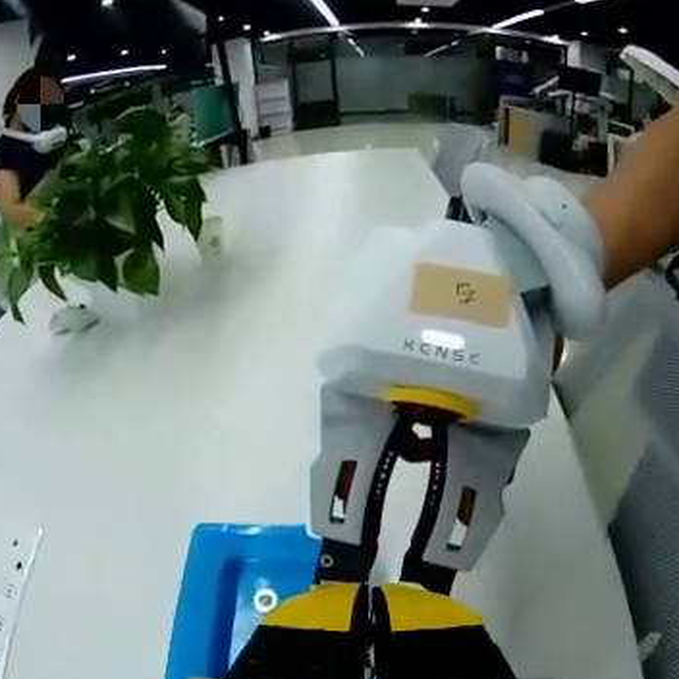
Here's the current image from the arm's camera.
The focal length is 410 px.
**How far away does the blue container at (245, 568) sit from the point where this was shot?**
The blue container at (245, 568) sits about 305 millimetres away.

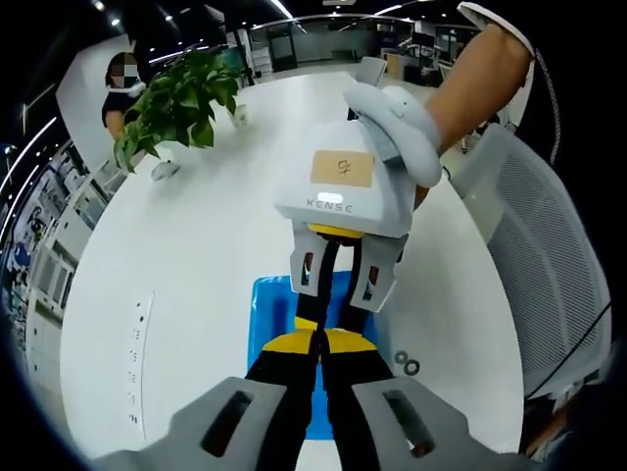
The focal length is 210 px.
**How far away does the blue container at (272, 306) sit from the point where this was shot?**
The blue container at (272, 306) sits about 236 millimetres away.

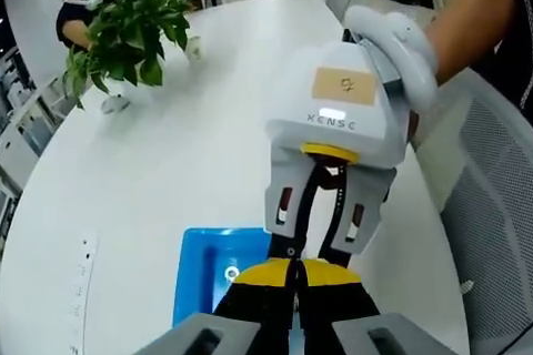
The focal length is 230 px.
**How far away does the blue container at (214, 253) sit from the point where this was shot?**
The blue container at (214, 253) sits about 279 millimetres away.

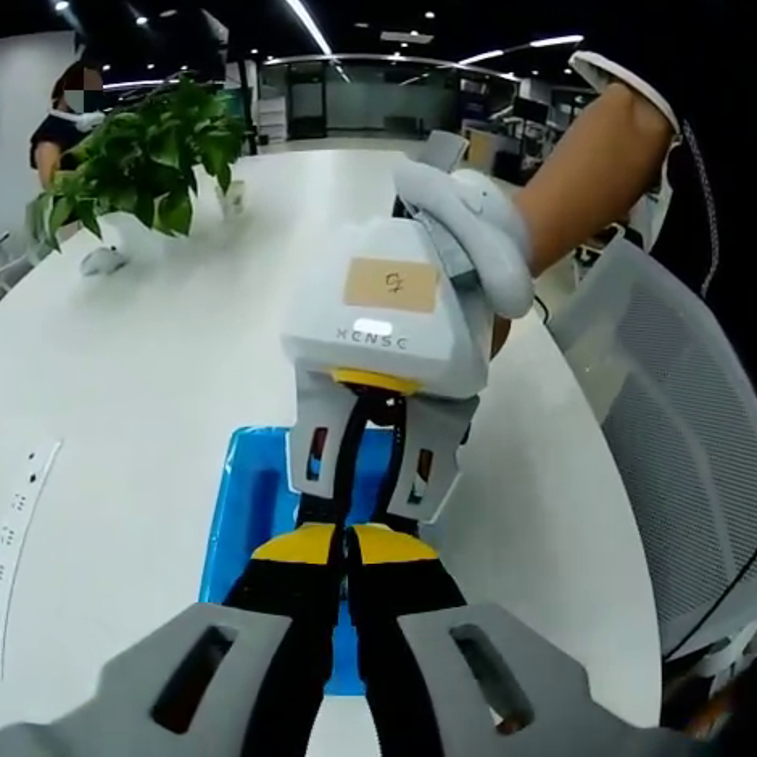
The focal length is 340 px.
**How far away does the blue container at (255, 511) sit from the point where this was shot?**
The blue container at (255, 511) sits about 228 millimetres away.

